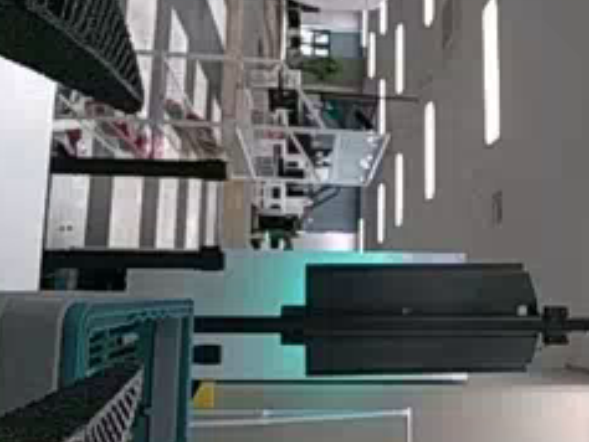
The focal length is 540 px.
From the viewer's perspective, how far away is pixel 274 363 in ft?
7.458

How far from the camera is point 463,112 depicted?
16.564 ft

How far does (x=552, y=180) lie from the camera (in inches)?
127.13

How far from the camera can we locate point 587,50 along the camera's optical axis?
291.0 cm

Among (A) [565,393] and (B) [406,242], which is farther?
(B) [406,242]

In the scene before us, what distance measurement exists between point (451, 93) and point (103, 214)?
3913 millimetres

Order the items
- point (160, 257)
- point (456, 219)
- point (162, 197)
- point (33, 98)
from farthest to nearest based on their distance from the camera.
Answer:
point (456, 219), point (162, 197), point (160, 257), point (33, 98)

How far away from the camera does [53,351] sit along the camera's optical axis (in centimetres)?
33.2

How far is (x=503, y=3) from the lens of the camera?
4252 millimetres

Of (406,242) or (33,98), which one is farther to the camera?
(406,242)

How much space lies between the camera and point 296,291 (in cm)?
233.5

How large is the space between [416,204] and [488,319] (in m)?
4.735

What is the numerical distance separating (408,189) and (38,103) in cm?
556.6

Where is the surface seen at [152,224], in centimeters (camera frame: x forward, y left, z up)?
(376.4, 94.1, -2.8)

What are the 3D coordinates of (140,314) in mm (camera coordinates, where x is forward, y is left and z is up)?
(441, 121, -74)

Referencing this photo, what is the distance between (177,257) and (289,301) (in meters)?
0.654

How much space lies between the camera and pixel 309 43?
597.7 cm

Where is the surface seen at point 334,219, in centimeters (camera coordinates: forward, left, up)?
(591.6, -45.4, 1.1)

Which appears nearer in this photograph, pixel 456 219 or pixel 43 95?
pixel 43 95

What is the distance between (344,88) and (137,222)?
319.3 centimetres

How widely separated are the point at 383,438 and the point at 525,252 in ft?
6.332

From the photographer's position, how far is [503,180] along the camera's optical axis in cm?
398.7

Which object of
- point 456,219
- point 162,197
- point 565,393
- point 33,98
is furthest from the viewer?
point 456,219
